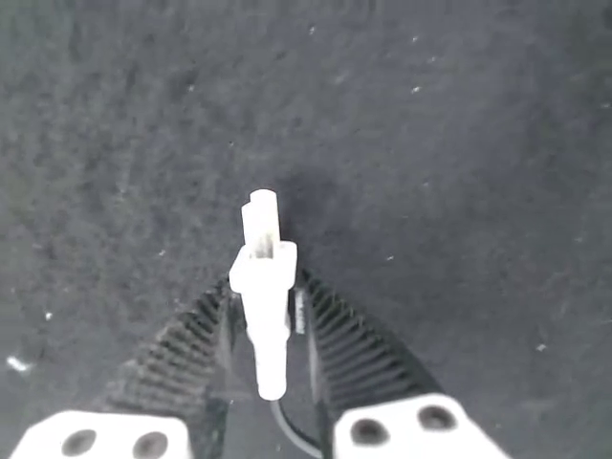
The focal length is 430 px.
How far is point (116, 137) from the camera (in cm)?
11.4
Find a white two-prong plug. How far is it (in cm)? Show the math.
Location: (266, 320)
Edge pixels: (233, 292), (288, 296)
Span in pixels = √((288 - 233)² + (296 - 292)²) = 55 px
True span ≈ 1.4 cm
Distance = focal length × true span / span in pixels = 430 × 1.4 / 55 = 10.9 cm
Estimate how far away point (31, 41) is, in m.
0.106
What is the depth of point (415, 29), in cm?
11.0
